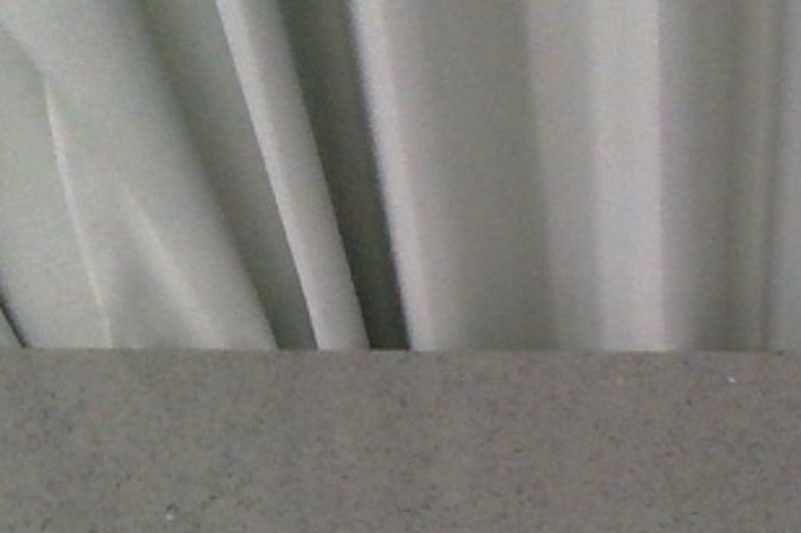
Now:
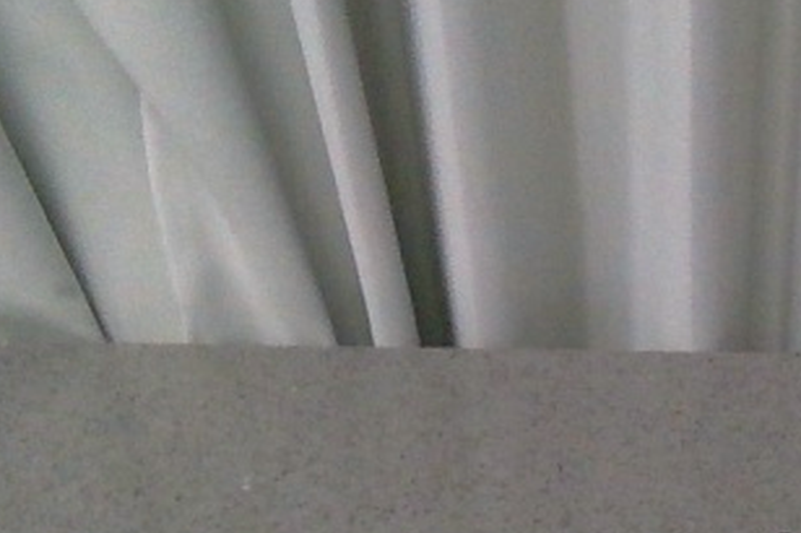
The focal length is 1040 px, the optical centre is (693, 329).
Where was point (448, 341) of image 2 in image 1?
[399, 343]
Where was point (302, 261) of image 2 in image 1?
[236, 259]
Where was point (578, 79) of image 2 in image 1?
[536, 56]
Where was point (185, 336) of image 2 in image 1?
[108, 341]
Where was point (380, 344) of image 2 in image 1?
[324, 347]
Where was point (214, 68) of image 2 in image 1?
[124, 48]
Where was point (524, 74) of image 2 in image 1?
[475, 51]
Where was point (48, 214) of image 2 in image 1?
out of view
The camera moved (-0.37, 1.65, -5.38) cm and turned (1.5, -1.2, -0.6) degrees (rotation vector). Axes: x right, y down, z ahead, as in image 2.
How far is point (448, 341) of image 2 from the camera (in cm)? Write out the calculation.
In image 1: (399, 343)
Lens distortion: small
Corrected for the turn = (399, 343) rotated by (-1.5, 1.2, 0.6) degrees = (422, 367)
Shift in x = 422 - 448 = -26 px
Pixels from centre = 422 - 693 = -271 px
Depth = (focal length * move right - pixels from centre * move ahead) / shift = (1040 * (-0.37) - (-271) * (-5.38)) / (-26) = (-384.8 - 1457.98) / (-26) = -1842.78 / (-26) = 70.9 cm
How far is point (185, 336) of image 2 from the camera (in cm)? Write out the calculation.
In image 1: (108, 341)
Lens distortion: small
Corrected for the turn = (108, 341) rotated by (-1.5, 1.2, 0.6) degrees = (136, 362)
Shift in x = 136 - 185 = -49 px
Pixels from centre = 136 - 693 = -557 px
Depth = (focal length * move right - pixels from centre * move ahead) / shift = (1040 * (-0.37) - (-557) * (-5.38)) / (-49) = (-384.8 - 2996.66) / (-49) = -3381.46 / (-49) = 69.0 cm
